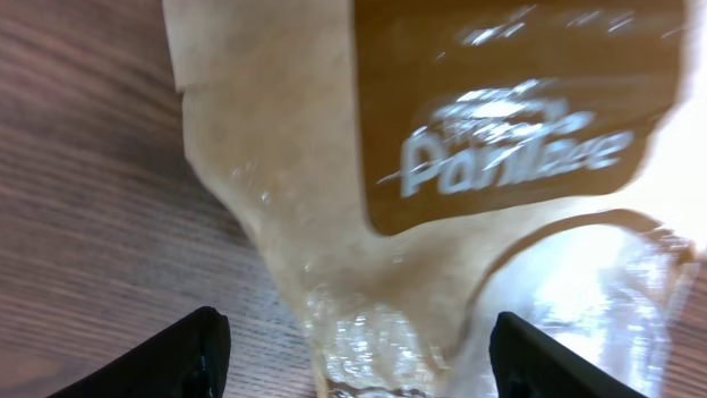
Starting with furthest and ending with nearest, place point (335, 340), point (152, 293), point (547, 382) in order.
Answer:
1. point (152, 293)
2. point (335, 340)
3. point (547, 382)

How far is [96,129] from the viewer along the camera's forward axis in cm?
9.7

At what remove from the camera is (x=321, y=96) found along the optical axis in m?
0.086

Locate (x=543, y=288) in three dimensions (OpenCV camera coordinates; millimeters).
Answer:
(54, 26, 105)

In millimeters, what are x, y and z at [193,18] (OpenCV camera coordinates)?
(-39, -44, 89)

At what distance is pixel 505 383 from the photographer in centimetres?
9.0

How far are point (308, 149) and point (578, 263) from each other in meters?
0.082

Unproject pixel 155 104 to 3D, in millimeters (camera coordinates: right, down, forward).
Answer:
(-52, -25, 96)

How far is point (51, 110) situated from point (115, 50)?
2.4cm

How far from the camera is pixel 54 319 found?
4.73 inches

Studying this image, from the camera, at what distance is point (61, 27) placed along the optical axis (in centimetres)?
8.8

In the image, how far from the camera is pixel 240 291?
0.396 feet

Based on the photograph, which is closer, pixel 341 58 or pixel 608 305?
pixel 341 58

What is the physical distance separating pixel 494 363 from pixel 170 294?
101 millimetres

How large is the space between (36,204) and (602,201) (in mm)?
157

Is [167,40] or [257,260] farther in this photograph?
[257,260]

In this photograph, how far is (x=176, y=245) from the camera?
4.43 inches

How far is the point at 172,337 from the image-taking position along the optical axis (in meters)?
0.076

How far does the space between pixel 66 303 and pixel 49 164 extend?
47mm

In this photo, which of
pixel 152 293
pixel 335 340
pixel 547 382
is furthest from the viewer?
pixel 152 293

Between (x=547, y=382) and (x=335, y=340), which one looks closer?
(x=547, y=382)

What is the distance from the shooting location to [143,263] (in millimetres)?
114

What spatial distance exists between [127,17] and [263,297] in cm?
8.7
